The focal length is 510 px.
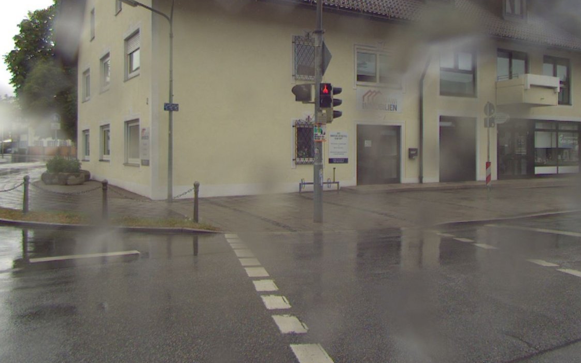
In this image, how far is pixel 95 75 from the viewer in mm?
20908

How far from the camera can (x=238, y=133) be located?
16.0 meters

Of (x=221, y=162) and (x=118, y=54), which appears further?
(x=118, y=54)

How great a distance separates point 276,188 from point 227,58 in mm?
4329

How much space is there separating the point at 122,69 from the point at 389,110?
32.3 ft

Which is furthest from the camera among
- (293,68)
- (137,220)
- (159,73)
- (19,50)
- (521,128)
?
(19,50)

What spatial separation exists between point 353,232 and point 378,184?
1.90 meters

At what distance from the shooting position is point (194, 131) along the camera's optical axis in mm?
15233

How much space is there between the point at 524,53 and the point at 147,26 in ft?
57.1

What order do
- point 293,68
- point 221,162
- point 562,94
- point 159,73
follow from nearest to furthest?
point 159,73
point 221,162
point 293,68
point 562,94

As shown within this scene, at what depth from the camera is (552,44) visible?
2259cm

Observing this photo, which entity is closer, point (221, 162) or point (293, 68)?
point (221, 162)

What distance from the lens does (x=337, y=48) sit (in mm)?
17861

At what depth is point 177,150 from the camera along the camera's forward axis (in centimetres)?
1499

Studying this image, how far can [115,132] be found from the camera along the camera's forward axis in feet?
58.9

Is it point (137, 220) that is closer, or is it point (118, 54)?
point (137, 220)

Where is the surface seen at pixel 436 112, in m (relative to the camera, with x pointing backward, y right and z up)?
(-20.55, 5.79, 2.68)

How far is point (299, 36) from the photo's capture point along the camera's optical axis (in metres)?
17.0

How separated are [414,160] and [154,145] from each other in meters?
10.3

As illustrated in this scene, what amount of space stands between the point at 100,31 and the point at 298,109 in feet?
29.6

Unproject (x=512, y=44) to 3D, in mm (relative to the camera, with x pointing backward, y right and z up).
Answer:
(-22902, 9910, 5896)

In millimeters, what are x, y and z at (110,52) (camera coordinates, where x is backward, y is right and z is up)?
(-18358, -6669, 4600)

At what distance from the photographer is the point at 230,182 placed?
15.9m
